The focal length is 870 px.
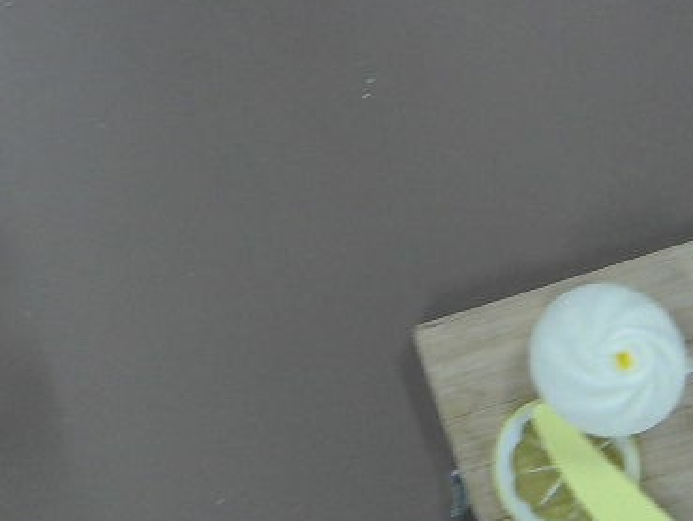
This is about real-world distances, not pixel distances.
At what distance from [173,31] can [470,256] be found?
0.581 feet

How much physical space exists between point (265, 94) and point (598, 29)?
15.5 centimetres

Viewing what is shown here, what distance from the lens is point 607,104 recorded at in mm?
387

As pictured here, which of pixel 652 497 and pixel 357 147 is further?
pixel 357 147

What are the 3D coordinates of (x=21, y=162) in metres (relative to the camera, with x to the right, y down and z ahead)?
(-0.157, -0.047, 0.421)

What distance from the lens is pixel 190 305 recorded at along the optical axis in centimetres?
40.8

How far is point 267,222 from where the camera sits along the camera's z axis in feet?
1.33

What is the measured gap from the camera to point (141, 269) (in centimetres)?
41.2

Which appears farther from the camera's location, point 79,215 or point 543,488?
point 79,215

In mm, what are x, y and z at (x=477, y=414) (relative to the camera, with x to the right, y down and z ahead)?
(56, 66, 379)

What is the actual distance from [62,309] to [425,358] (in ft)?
0.57

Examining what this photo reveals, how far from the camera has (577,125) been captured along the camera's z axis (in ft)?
1.27

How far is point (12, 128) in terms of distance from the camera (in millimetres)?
422

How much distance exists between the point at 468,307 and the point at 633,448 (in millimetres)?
89

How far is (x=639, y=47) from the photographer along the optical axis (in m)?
0.39

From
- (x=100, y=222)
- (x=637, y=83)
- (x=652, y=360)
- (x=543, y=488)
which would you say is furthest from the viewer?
(x=100, y=222)

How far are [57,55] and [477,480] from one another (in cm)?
27.9

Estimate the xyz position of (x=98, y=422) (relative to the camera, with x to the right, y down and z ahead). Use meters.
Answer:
(-0.115, 0.075, 0.411)

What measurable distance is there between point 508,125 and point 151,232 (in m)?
0.17

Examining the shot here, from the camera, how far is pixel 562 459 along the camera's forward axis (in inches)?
14.00

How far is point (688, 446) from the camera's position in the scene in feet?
1.16

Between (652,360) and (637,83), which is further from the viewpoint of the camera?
(637,83)

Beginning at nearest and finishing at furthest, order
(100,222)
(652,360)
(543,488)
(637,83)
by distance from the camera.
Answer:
(652,360) < (543,488) < (637,83) < (100,222)
